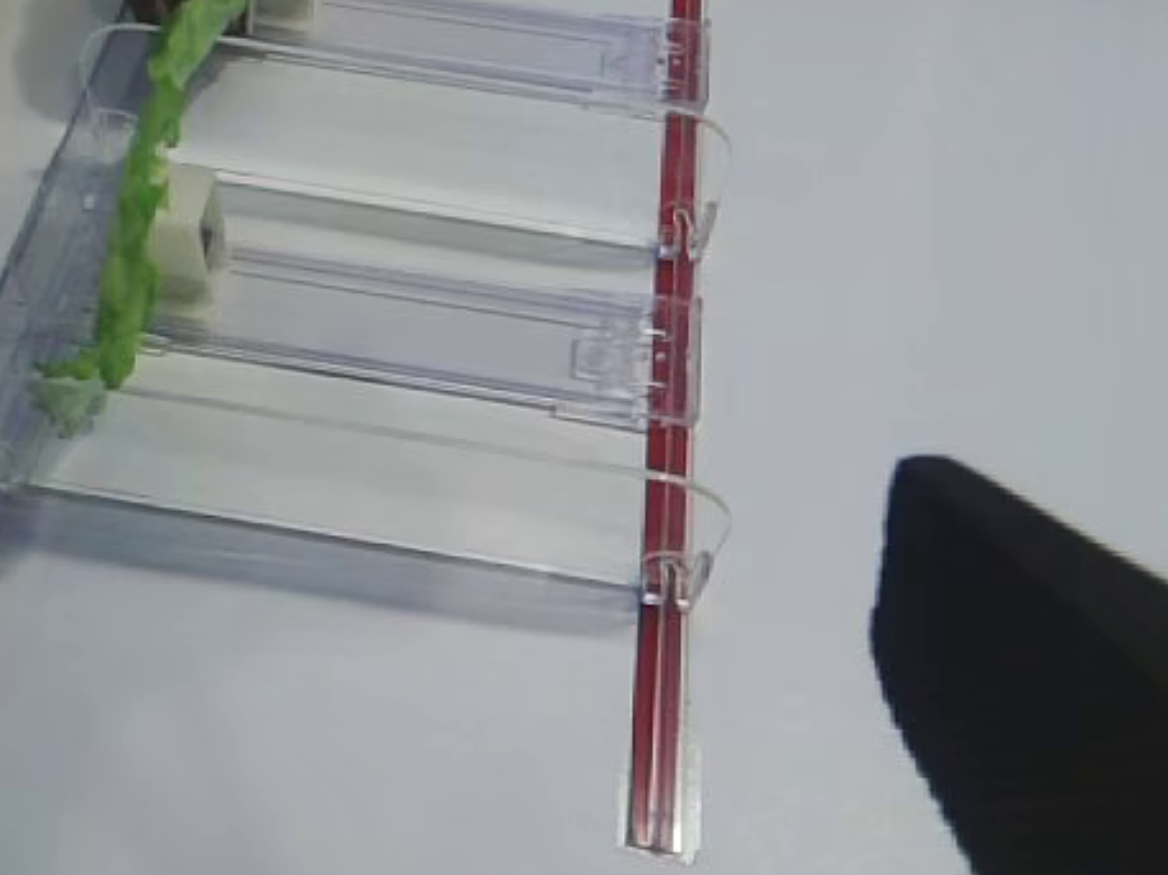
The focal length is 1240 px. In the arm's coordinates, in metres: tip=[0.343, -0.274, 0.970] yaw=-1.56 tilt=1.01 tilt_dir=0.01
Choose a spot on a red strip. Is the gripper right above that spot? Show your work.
Red strip: pixel (661, 641)
Spot straight below the gripper: (429, 866)
Offset right in the picture ≈ 0.055 m
Offset up in the picture ≈ 0.047 m
Picture right, in the arm's axes = (cos(yaw), sin(yaw)) = (cos(-1.56), sin(-1.56)) = (0.011, -1.000)
Picture up, in the arm's axes = (-sin(yaw), cos(yaw)) = (1.000, 0.011)
Move = offset right * picture right + offset up * picture up = 0.055 * (0.011, -1.000) + 0.047 * (1.000, 0.011) = (0.048, -0.054) m
New position = tip + move = (0.343, -0.274) + (0.048, -0.054) = (0.391, -0.328) m
Distance to move = sqrt(0.048^2 + (-0.054)^2) = 0.072 m
Lined up (within 0.02 m)? 0.072 >= 0.02, so no
